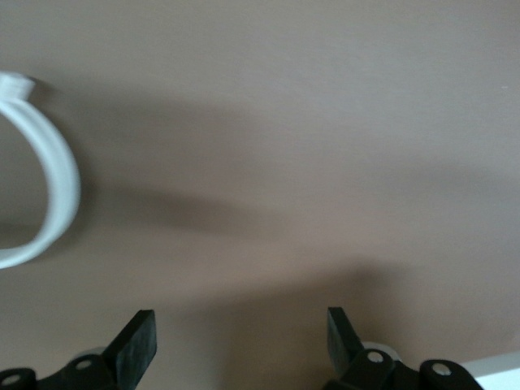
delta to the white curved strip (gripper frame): 16.1 cm to the left; 9.2 cm up; 9.9 cm forward
